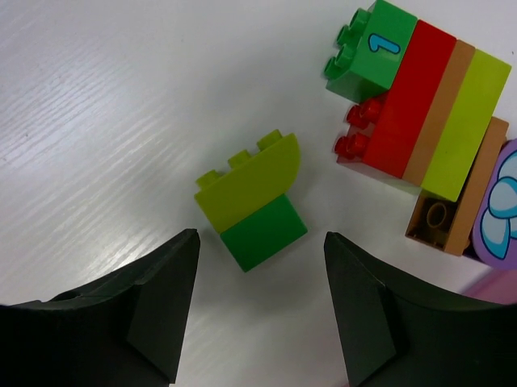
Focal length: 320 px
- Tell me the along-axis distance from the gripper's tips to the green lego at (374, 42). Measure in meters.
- 0.049 m
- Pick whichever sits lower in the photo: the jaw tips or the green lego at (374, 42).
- The jaw tips
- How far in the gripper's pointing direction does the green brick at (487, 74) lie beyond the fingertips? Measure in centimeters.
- 4.6 cm
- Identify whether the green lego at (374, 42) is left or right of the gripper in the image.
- Right
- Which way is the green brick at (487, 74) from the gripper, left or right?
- Right
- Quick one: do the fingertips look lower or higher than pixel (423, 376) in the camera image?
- Higher
